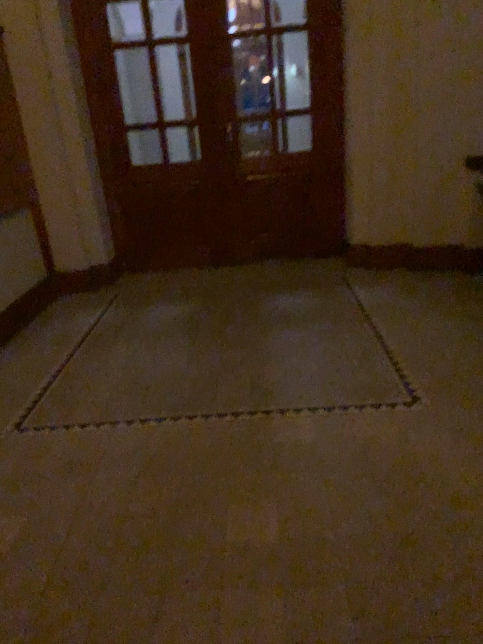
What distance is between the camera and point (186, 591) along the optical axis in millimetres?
1737

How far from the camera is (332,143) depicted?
16.4 ft

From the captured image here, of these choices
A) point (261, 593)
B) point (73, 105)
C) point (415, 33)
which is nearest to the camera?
point (261, 593)

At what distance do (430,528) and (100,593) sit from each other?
1.16 metres

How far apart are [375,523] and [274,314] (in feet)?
7.46

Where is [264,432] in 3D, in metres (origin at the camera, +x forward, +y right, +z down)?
(2.58, 0.11, 0.57)

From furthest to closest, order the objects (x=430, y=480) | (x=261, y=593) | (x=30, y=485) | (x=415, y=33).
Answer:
(x=415, y=33) > (x=30, y=485) > (x=430, y=480) > (x=261, y=593)

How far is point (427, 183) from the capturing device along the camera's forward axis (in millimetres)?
4523

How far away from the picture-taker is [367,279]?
4684 mm

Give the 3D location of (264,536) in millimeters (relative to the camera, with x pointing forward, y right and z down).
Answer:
(1937, 86, 803)

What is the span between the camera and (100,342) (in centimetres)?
386

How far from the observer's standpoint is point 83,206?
4.94 m

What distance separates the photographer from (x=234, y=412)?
109 inches

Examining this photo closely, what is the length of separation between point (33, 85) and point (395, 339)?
3.59 m

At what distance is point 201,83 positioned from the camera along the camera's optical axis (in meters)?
4.89

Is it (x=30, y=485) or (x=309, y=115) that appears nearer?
(x=30, y=485)

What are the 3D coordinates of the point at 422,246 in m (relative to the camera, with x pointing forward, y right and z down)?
(4.73, 1.62, -0.61)

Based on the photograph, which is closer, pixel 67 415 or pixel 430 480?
pixel 430 480

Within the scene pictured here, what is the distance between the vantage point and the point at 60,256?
192 inches

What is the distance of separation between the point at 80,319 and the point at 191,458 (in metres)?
2.31

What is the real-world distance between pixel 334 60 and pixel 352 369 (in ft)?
9.88

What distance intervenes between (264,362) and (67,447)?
126cm

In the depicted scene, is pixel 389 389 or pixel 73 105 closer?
pixel 389 389
